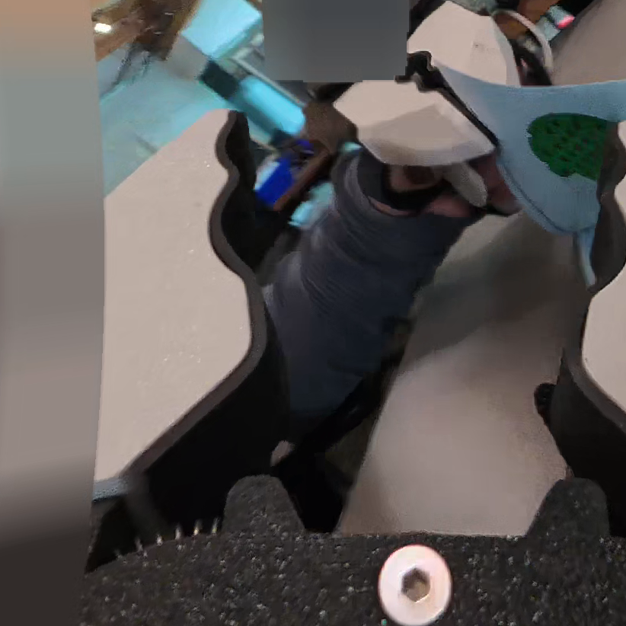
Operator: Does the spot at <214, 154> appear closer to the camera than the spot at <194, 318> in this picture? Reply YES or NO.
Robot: NO
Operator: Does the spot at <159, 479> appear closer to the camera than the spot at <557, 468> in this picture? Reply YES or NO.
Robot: YES
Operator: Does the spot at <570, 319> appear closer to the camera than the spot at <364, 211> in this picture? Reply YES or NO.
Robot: YES
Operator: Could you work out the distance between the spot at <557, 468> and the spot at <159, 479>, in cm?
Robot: 14.8 cm
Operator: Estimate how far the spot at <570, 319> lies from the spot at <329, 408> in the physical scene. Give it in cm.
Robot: 22.8 cm
